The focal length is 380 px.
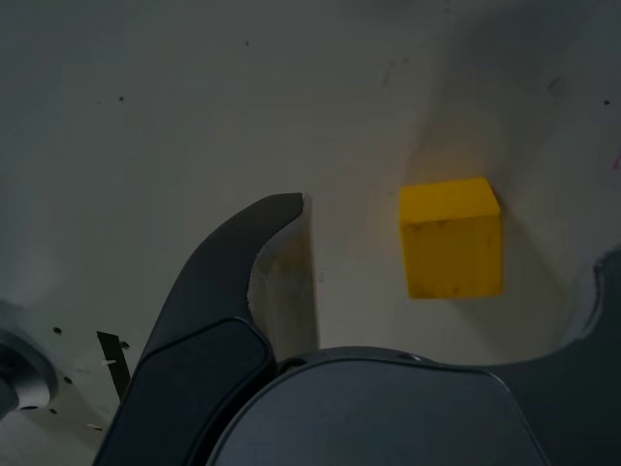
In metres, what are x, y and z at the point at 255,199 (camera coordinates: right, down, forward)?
(-0.030, -0.019, 0.216)

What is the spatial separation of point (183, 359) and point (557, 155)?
0.177m

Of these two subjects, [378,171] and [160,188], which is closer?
[378,171]

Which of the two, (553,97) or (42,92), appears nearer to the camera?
(553,97)

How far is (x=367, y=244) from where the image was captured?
0.702 feet

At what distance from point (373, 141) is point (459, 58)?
50mm

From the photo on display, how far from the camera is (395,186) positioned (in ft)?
0.638

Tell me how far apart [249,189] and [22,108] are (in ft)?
0.475

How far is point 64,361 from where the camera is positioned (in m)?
0.343

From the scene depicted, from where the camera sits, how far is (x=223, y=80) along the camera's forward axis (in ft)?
0.611

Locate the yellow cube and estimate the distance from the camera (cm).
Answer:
(453, 244), 14.5 cm

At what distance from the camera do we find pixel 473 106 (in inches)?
6.55

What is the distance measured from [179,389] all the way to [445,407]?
4.2 cm

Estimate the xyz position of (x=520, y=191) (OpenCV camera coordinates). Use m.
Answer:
(0.103, -0.020, 0.182)

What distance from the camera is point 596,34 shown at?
0.145 metres

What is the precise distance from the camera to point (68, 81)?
20.7 centimetres

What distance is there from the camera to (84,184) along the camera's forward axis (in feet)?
0.784

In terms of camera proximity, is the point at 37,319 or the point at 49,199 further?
the point at 37,319
